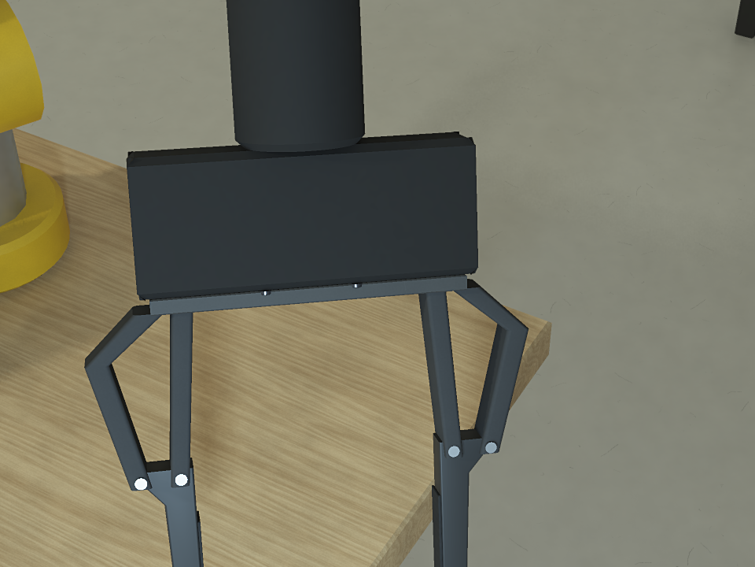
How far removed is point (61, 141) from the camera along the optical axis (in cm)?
240.4

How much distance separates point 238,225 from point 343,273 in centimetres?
4.3

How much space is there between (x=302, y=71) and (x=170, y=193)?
64mm

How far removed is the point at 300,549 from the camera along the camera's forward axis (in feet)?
2.166

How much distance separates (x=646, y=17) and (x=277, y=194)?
238.6 cm

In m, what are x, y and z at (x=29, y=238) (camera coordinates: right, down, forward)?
(-0.211, -0.027, 0.802)

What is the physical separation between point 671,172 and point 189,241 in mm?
1932

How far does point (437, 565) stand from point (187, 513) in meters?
0.105

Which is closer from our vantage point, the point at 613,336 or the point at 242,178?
the point at 242,178

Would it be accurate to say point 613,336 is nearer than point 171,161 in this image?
No

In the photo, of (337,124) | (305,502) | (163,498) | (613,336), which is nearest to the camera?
(337,124)

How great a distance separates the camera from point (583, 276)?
209.7 centimetres

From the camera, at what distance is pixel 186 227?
0.474m

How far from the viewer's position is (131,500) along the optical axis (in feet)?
2.249

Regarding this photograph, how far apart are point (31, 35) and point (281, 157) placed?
7.780ft

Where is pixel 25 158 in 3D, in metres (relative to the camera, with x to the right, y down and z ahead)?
(-0.246, -0.087, 0.924)

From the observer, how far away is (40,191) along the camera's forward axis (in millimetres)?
834

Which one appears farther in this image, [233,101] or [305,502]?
[305,502]

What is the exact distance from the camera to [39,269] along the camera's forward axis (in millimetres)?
817

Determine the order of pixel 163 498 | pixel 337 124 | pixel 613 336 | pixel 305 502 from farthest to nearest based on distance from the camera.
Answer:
pixel 613 336 > pixel 305 502 > pixel 163 498 > pixel 337 124

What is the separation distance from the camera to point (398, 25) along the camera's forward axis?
106.89 inches

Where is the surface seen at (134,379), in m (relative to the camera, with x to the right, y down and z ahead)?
(-0.139, 0.055, 0.754)

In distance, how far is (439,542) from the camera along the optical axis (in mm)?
527
